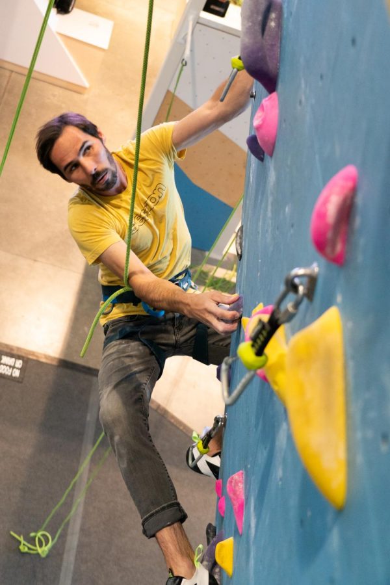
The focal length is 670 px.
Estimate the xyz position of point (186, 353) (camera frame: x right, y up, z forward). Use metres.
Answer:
(-0.03, -0.18, 1.97)

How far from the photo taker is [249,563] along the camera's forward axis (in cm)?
91

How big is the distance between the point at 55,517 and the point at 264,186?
1.67 m

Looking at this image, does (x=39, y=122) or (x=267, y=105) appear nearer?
(x=267, y=105)

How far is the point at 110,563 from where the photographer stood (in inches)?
90.1

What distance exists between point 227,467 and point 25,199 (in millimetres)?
2336

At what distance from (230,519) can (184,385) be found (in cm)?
173

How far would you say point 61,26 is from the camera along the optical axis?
4.16 m

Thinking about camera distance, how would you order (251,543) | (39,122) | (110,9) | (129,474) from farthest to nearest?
(110,9)
(39,122)
(129,474)
(251,543)

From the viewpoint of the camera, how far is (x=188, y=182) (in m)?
3.03

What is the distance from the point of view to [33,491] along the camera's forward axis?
2.38 meters

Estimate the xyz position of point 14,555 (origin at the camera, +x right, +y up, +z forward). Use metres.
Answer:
(-0.60, -0.88, 2.23)

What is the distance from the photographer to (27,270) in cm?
304

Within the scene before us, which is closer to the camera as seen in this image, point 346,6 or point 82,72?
point 346,6

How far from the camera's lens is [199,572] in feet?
4.53

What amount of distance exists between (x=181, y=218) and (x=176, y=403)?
41.5 inches

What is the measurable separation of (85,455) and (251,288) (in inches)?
61.4

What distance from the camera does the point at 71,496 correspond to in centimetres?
242

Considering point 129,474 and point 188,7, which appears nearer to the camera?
point 129,474

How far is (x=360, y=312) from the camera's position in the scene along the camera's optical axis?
1.74 feet

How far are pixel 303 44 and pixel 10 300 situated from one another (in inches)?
90.5

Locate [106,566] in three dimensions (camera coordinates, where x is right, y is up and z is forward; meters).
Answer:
(-0.30, -0.94, 2.28)

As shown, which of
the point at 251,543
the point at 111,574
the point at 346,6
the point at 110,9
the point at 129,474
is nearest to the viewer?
the point at 346,6
